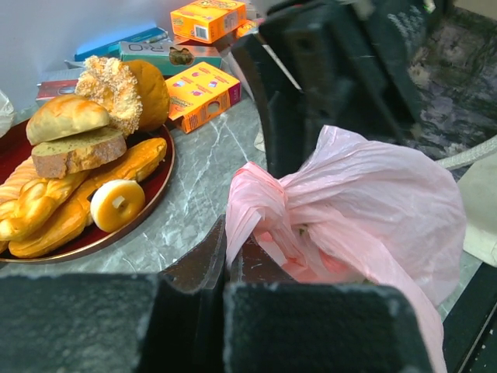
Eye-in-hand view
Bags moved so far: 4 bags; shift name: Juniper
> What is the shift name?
Juniper
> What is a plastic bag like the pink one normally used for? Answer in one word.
Carrying
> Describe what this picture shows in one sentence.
A black gripper is at a pink plastic bag on a grey marbled surface, with a dark red plate of bread and pastries and some colourful boxes behind it.
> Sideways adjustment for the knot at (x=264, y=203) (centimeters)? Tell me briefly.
About 1.2 centimeters to the right.
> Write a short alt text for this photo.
Robot gripper at a pink plastic bag beside a plate of breads and small boxes.
